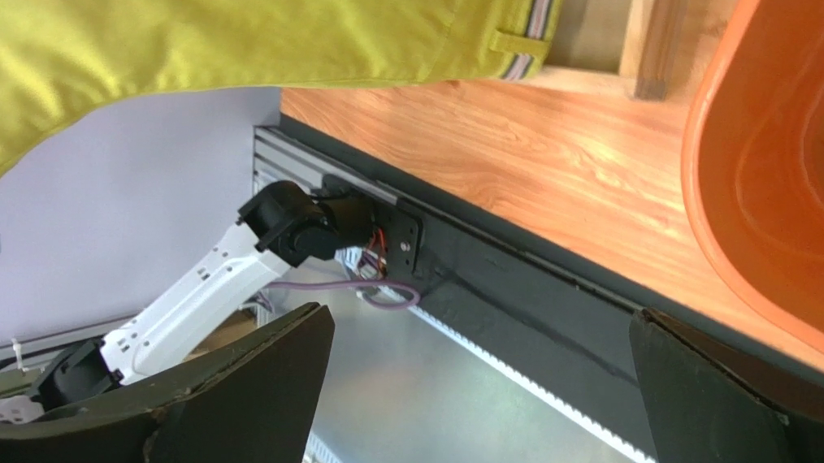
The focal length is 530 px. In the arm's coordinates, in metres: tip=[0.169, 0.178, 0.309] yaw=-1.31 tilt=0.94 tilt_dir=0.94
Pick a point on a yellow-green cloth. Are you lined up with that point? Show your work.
Yellow-green cloth: pixel (249, 28)
Going straight down, the gripper lands at: (761, 200)
Gap right in the picture ~ -0.180 m
Gap up in the picture ~ 0.104 m
Picture right, in the arm's axes = (cos(yaw), sin(yaw)) = (cos(-1.31), sin(-1.31)) = (0.258, -0.966)
Picture up, in the arm's axes = (-sin(yaw), cos(yaw)) = (0.966, 0.258)
Move = gap right * picture right + gap up * picture up = -0.180 * (0.258, -0.966) + 0.104 * (0.966, 0.258) = (0.054, 0.201) m
Target = tip + move = (0.169, 0.178) + (0.054, 0.201) = (0.223, 0.379) m
Distance to move = sqrt(0.054**2 + 0.201**2) = 0.208 m
Lined up (within 0.02 m)? 0.208 >= 0.02, so no
